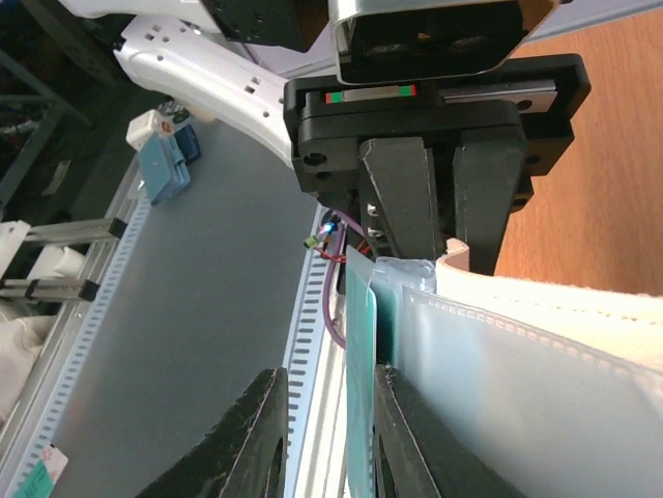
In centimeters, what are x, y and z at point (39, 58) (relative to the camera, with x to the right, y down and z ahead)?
(-239.2, -155.1, 333.8)

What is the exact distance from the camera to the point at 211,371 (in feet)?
1.534

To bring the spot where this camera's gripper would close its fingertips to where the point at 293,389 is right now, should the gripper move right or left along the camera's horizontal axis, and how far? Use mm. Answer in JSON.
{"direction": "left", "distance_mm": 36}

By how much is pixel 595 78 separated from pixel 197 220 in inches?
21.02

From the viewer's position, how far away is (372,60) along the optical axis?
9.8 centimetres

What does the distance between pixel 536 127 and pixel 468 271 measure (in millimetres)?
65

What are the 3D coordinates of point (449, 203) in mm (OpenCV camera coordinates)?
(39, -14, 133)

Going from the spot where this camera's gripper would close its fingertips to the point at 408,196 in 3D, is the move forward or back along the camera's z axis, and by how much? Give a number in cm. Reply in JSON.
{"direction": "forward", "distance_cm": 3.0}

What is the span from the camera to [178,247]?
1.981 feet

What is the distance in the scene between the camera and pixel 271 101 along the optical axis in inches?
13.82

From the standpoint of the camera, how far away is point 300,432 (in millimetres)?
386

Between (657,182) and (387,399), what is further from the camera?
(657,182)

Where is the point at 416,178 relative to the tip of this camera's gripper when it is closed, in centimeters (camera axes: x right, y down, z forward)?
(2.7, -5.4, 3.0)

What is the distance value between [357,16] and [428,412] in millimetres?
73

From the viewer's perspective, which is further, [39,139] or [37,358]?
[39,139]

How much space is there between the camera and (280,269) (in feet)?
1.622

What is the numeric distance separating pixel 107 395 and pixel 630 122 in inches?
26.42

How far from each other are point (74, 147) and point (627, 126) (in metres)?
3.829

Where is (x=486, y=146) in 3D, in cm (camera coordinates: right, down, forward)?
(4.8, -3.0, 12.5)

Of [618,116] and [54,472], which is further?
[54,472]

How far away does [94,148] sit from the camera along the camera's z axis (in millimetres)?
3115

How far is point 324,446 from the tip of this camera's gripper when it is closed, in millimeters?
313

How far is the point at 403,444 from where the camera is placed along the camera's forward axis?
0.218 ft

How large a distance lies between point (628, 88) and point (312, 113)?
421mm

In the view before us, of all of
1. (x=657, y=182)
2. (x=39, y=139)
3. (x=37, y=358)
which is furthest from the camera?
(x=39, y=139)

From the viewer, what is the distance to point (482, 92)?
0.444 ft

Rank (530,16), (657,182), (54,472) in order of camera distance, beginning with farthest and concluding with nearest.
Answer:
(54,472), (657,182), (530,16)
